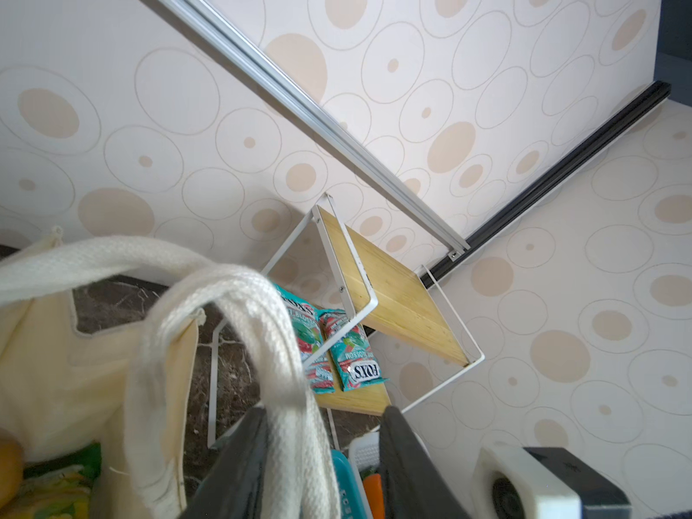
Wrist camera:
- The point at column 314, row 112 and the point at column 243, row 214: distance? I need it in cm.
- 22.9 cm or so.
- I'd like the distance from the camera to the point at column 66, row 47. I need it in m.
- The camera is 0.305 m from the point at column 66, row 47.
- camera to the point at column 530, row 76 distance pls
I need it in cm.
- Its depth is about 57.0 cm.
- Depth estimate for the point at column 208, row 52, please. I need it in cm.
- 36.0 cm.
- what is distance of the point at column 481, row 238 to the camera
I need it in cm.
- Estimated at 84.5 cm.
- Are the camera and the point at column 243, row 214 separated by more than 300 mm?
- Yes.
